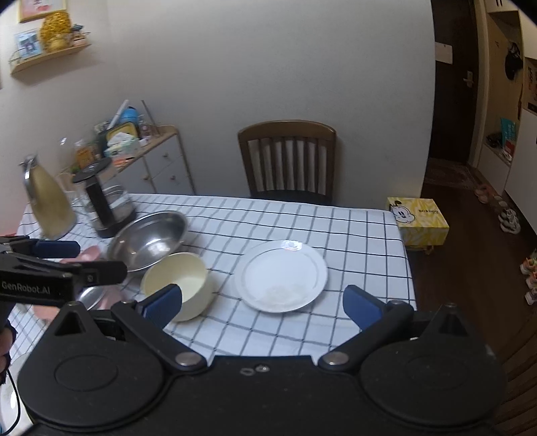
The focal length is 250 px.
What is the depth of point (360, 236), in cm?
46.7
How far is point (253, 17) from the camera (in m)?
0.78
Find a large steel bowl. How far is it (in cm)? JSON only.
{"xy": [149, 240], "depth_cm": 52.1}
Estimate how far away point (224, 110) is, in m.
1.11
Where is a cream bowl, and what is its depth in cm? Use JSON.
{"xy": [193, 278], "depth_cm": 41.4}
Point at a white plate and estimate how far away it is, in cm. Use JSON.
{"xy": [280, 275], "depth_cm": 41.3}
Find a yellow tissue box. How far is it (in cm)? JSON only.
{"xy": [418, 219], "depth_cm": 97.5}
